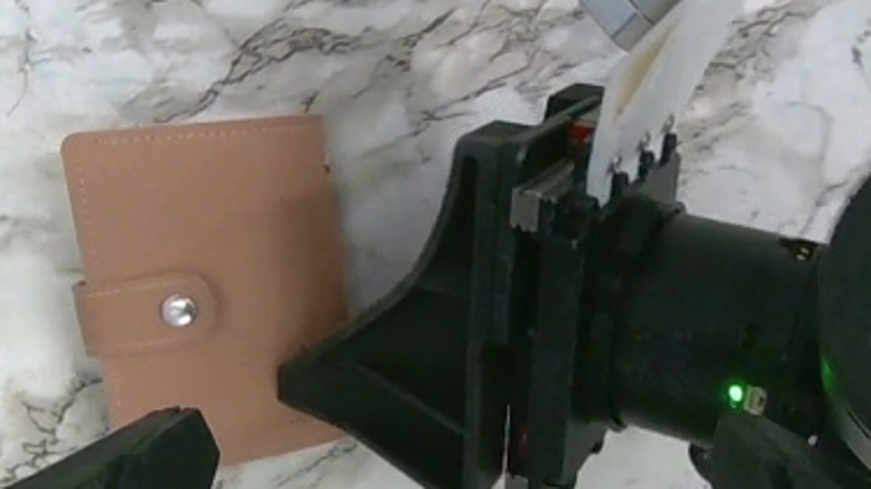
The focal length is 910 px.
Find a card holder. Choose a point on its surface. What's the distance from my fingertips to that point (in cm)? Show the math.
Where the fingertips would meet: at (457, 434), depth ≈ 14.9 cm
Card holder: at (205, 221), depth ≈ 26.8 cm
Ahead = object depth - fingertip depth = 26.8 - 14.9 = 11.9 cm
Right of the fingertips ≈ -8.0 cm
Down from the fingertips ≈ -4.8 cm
Straight-line distance = sqrt(ahead^2 + right^2 + down^2) = sqrt(11.9^2 + (-8.0)^2 + (-4.8)^2) = 15.1 cm
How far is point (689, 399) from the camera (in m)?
0.211
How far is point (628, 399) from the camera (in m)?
0.221
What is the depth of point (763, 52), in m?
0.362
